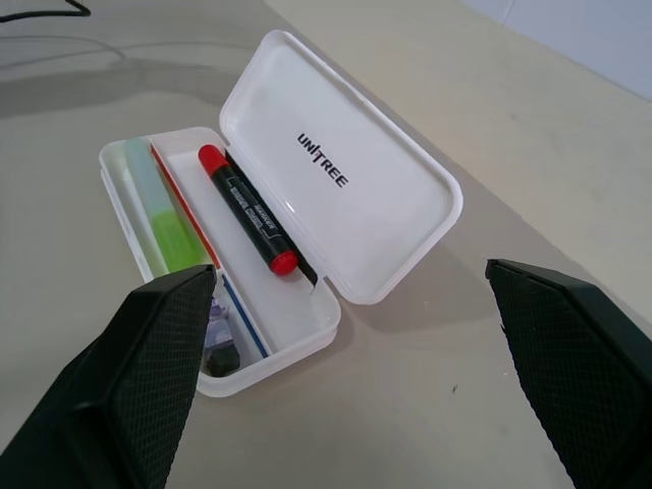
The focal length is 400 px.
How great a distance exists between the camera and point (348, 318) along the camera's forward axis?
0.24 m

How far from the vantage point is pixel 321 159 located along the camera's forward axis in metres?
0.26

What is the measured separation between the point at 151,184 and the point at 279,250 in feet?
0.34

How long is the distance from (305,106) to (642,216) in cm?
31.1

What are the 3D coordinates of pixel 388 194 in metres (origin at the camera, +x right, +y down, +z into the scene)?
(0.037, -0.027, 0.218)

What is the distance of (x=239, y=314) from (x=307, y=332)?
0.04m

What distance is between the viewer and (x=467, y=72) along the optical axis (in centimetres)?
51.6

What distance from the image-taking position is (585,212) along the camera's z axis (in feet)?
1.12

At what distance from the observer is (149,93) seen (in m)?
0.36

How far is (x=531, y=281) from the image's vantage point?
8.3 cm

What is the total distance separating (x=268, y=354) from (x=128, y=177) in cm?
16.9

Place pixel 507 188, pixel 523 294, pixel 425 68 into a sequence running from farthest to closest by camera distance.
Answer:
pixel 425 68 > pixel 507 188 > pixel 523 294

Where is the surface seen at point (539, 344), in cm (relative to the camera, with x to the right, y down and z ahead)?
(4.3, 2.0, 7.9)

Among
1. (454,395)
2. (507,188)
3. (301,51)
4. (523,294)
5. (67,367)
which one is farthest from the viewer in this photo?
(507,188)

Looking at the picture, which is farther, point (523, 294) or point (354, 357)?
point (354, 357)

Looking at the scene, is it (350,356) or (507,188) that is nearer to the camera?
(350,356)

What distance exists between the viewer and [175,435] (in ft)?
0.24

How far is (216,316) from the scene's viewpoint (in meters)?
0.22

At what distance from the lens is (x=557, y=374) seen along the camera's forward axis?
7.3 cm

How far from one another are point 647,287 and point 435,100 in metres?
0.28

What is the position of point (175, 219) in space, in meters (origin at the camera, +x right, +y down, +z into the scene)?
(-0.090, -0.015, 0.248)

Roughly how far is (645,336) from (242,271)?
0.21 metres

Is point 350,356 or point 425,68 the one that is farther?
point 425,68
